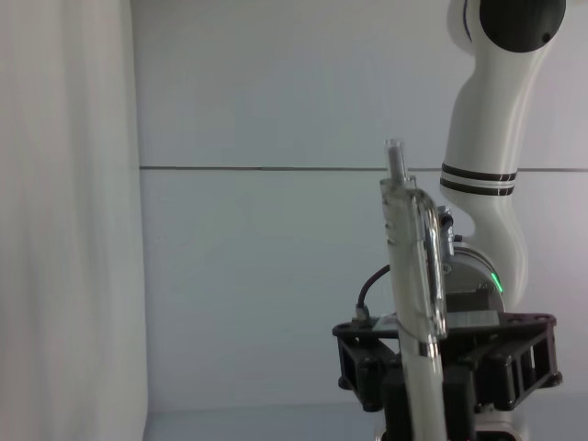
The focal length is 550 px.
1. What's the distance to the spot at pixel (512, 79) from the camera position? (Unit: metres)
Seen from the camera, the spot at pixel (512, 79) lies at a depth of 0.44 metres.
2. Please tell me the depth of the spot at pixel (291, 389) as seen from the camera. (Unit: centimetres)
The spot at pixel (291, 389) is at a depth of 90 centimetres.
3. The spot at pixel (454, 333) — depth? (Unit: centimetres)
The spot at pixel (454, 333) appears at a camera distance of 33 centimetres.
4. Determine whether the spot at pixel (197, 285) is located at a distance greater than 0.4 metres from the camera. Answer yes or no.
yes
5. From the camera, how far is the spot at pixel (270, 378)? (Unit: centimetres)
The spot at pixel (270, 378) is at a depth of 89 centimetres.
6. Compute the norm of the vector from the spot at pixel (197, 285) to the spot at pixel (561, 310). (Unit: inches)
The distance separating the spot at pixel (197, 285) and the spot at pixel (561, 310) is roughly 23 inches.
